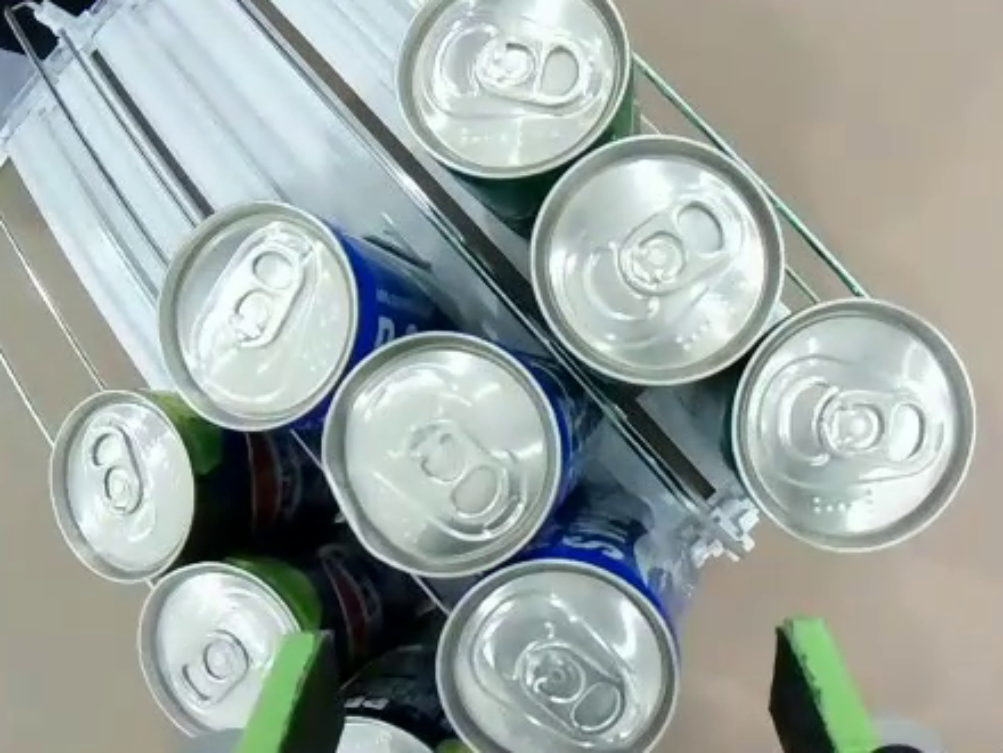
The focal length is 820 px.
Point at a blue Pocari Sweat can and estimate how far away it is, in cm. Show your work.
Pixel: (454, 436)
Endpoints: (329, 411), (562, 499)
Span in the image = √((562 - 329)² + (499 - 411)²) = 249 px
True span ≈ 5.3 cm
Depth = focal length · true span / span in the image = 820 · 5.3 / 249 = 17.5 cm
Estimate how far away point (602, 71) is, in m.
0.167
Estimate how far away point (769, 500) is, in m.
0.161
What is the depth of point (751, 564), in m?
0.302
